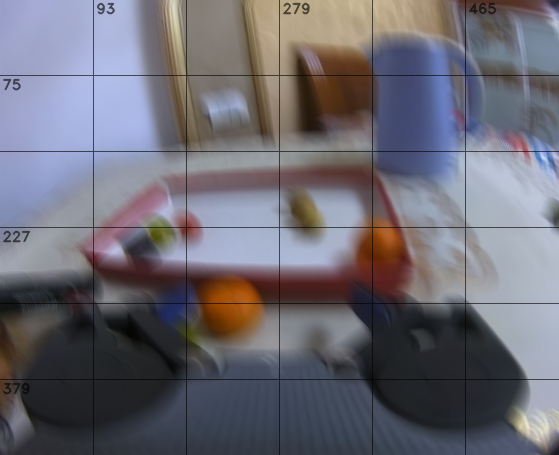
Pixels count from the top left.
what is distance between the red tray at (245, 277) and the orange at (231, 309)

Estimated: 0.031 m.

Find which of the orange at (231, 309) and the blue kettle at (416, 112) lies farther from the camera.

That's the blue kettle.

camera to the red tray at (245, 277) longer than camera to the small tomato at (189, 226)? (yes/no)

no

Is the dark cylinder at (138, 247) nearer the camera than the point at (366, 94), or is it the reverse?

The closer one is the dark cylinder at (138, 247).

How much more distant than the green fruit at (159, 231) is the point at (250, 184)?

My estimate is 0.087 m.

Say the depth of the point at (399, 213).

Around 0.290 m.

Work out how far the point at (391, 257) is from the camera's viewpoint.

0.188 m, roughly.

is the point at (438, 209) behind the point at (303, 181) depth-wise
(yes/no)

no

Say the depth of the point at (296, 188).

Approximately 0.353 m.

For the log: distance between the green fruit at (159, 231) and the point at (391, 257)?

Approximately 0.242 m.

